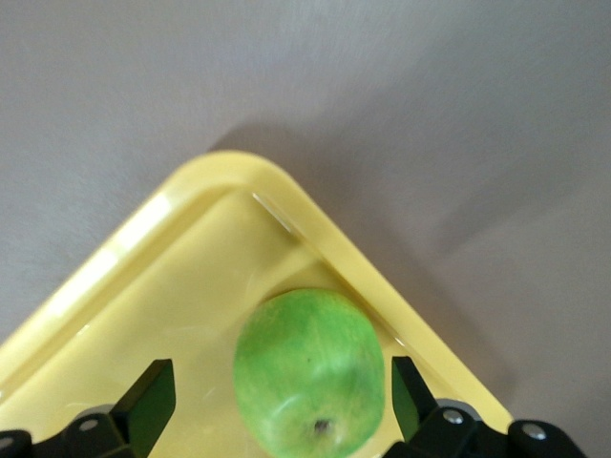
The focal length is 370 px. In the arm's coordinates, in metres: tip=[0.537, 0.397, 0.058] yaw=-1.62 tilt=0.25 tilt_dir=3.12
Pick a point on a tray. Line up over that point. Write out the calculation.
Tray: pixel (230, 236)
Spot straight below the gripper: (283, 364)
Offset right in the image ~ -0.030 m
Offset up in the image ~ 0.041 m
Image right, in the arm's axes = (cos(yaw), sin(yaw)) = (cos(-1.62), sin(-1.62)) = (-0.049, -0.999)
Image up, in the arm's axes = (-sin(yaw), cos(yaw)) = (0.999, -0.049)
Move = offset right * image right + offset up * image up = -0.030 * (-0.049, -0.999) + 0.041 * (0.999, -0.049) = (0.042, 0.028) m
Goal = tip + move = (0.537, 0.397) + (0.042, 0.028) = (0.579, 0.425) m
Length of the move = sqrt(0.042**2 + 0.028**2) = 0.050 m
Lined up already (within 0.02 m)? 0.050 >= 0.02, so no
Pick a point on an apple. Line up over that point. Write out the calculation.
Apple: pixel (308, 362)
Spot straight below the gripper: (283, 364)
Offset right in the image ~ 0.011 m
Offset up in the image ~ 0.005 m
Image right, in the arm's axes = (cos(yaw), sin(yaw)) = (cos(-1.62), sin(-1.62)) = (-0.049, -0.999)
Image up, in the arm's axes = (-sin(yaw), cos(yaw)) = (0.999, -0.049)
Move = offset right * image right + offset up * image up = 0.011 * (-0.049, -0.999) + 0.005 * (0.999, -0.049) = (0.004, -0.011) m
Goal = tip + move = (0.537, 0.397) + (0.004, -0.011) = (0.541, 0.386) m
Length of the move = sqrt(0.004**2 + (-0.011)**2) = 0.012 m
Lined up already (within 0.02 m)? 0.012 < 0.02, so yes
